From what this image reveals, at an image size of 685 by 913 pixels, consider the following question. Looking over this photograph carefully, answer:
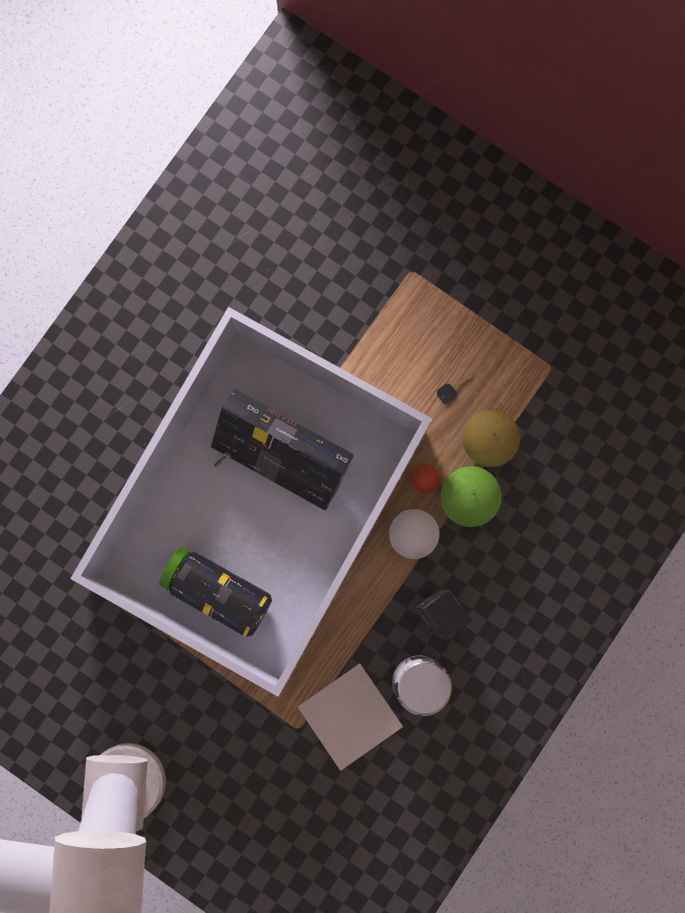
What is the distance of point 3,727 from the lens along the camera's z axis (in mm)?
1634

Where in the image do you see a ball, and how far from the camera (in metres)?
(414, 533), 1.596 metres

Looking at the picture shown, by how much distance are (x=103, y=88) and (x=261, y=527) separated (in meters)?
1.338

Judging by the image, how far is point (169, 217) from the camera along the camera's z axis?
1.718 m

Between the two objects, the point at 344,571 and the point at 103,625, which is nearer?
the point at 344,571

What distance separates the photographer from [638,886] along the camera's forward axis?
7.853ft

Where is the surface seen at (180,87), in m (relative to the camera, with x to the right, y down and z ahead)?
(-0.343, -0.781, 2.591)

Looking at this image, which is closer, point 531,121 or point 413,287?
point 531,121

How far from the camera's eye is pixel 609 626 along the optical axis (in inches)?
64.93

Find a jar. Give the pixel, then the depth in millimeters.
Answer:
[422, 686], 1519 millimeters

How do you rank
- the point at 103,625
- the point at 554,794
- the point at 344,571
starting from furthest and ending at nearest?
the point at 554,794
the point at 103,625
the point at 344,571

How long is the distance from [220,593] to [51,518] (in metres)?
0.269

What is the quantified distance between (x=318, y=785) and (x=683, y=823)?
3.577 feet

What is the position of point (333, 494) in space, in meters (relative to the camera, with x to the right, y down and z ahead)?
(-0.012, 0.050, 1.611)

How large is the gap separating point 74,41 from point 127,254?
3.637ft

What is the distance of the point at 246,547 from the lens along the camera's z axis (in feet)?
5.440

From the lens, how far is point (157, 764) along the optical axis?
1.598 m

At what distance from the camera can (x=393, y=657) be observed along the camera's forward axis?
1.645 meters

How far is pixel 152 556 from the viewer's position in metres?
1.657
